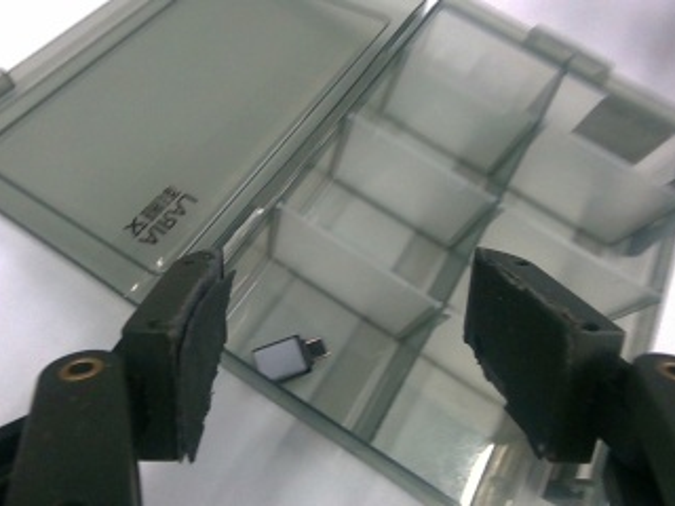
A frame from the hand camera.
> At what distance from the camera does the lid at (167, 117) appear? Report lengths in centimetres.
20.0 cm
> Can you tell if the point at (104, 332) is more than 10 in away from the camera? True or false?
false
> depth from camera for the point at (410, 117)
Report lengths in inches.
8.5 in
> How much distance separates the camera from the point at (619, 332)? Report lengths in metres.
0.071 m
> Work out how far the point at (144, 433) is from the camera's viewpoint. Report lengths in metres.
0.068 m
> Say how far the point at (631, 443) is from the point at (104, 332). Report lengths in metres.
0.157 m
